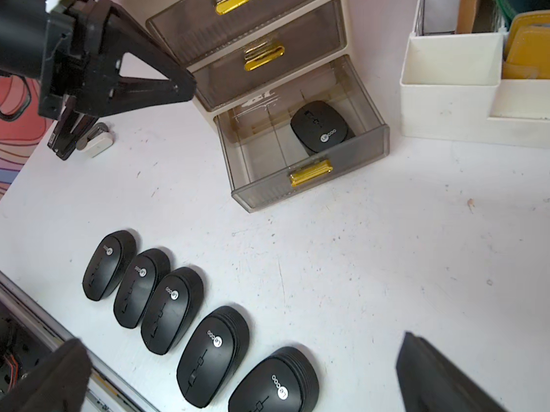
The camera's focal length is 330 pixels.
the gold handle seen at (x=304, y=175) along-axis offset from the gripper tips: 290 millimeters.
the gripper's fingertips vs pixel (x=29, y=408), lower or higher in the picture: Higher.
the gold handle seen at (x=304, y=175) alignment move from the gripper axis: Right: 63 millimeters; down: 97 millimeters.
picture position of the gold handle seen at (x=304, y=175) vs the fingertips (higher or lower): Higher.
